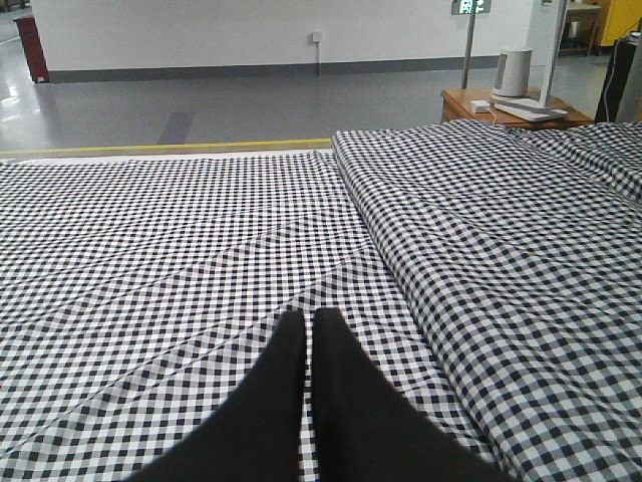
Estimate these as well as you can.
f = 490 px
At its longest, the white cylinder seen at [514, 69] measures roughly 17.9 cm.
